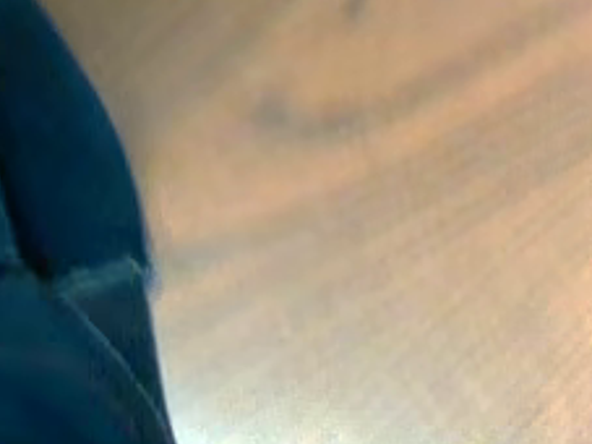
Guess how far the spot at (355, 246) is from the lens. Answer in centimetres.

32.9 centimetres

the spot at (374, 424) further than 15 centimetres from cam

yes

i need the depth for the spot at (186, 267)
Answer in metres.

0.317 metres

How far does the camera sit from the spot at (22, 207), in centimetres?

30.3 centimetres

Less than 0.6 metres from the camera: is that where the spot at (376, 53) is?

yes

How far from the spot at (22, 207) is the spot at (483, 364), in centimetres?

18.4 centimetres

